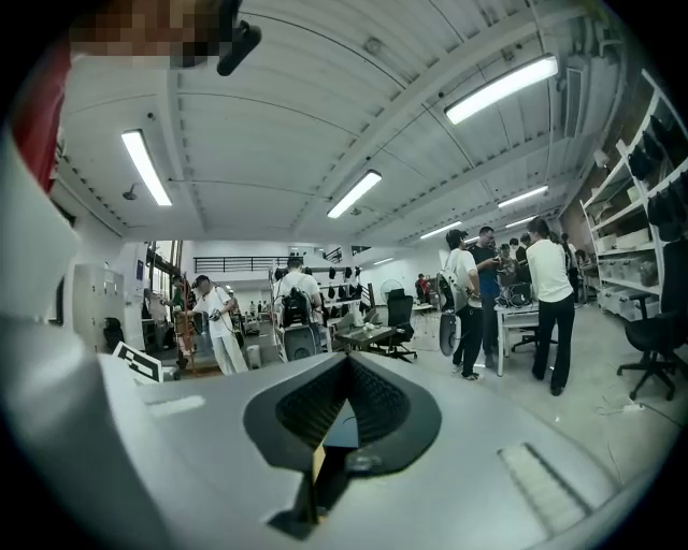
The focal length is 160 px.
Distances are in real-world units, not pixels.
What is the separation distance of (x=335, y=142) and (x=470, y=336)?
8.171 feet

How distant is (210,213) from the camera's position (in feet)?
7.459

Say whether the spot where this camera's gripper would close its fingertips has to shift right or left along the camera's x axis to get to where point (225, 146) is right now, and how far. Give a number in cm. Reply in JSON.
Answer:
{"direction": "left", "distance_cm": 127.7}

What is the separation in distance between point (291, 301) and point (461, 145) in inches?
111.69

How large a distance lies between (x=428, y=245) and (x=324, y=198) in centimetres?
331.3

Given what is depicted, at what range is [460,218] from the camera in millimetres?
3688

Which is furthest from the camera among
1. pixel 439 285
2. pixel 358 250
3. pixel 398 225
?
pixel 358 250

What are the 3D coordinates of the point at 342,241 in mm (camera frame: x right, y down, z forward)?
(-88, -832, 4278)

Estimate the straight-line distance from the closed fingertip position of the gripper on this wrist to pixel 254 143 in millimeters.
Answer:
2106

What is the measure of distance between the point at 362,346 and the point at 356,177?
2272 millimetres

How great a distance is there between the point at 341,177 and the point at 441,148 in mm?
1409

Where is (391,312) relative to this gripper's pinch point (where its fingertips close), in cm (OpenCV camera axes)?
(73.0, 57.3, 234.1)

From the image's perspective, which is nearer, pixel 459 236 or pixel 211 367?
pixel 459 236

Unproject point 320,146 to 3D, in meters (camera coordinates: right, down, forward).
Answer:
(-0.283, -1.440, 1.574)

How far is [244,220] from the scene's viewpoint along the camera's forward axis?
283.1cm

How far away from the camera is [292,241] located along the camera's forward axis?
12.069ft

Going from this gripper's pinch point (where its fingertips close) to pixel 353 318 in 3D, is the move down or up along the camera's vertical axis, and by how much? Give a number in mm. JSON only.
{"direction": "down", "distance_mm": 853}

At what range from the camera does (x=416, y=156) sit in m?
1.810

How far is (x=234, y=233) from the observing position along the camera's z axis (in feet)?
9.871

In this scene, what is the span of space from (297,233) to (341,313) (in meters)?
2.004

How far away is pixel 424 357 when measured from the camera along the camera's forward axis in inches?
83.71

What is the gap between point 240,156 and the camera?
1425 mm

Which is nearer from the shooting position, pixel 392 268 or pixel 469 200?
pixel 469 200

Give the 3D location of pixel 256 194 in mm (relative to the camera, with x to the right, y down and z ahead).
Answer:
(-1381, -1197, 2187)

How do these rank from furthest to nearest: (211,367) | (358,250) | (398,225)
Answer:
(358,250), (398,225), (211,367)

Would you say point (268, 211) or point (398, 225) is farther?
point (398, 225)

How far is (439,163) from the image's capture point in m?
1.941
